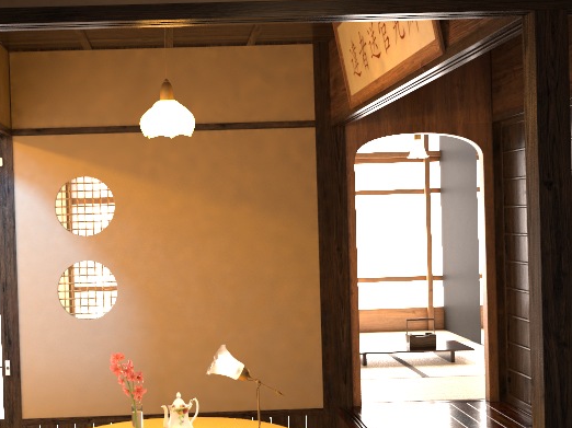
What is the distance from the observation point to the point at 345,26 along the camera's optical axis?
18.9 ft

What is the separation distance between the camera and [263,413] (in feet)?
22.6

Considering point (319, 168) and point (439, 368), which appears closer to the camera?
point (319, 168)

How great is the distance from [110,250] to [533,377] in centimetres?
413

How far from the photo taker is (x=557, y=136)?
3108mm

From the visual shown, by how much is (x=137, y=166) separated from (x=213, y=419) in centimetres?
215

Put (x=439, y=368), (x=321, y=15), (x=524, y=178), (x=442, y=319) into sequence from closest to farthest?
(x=321, y=15) < (x=524, y=178) < (x=439, y=368) < (x=442, y=319)

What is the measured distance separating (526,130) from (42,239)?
4.34 metres

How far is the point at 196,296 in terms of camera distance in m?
6.85

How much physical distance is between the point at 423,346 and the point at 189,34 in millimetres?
4109

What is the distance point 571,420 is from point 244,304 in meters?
3.96

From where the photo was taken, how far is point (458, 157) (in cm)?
1066

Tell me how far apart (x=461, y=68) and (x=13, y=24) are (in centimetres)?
467

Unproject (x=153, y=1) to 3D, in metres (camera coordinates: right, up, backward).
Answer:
(-0.41, 0.65, -2.97)

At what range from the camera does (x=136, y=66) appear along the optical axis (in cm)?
681

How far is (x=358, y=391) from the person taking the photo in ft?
22.9

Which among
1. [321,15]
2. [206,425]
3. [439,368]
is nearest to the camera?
[321,15]

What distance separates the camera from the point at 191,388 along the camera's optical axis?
6.84 metres

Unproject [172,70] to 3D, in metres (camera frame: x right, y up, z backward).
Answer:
(-0.80, 1.01, -6.84)

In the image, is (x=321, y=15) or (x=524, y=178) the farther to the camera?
(x=524, y=178)

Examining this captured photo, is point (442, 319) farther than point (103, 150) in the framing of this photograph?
Yes

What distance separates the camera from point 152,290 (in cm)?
682

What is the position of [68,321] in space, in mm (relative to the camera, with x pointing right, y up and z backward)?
(-1535, -759, -6747)
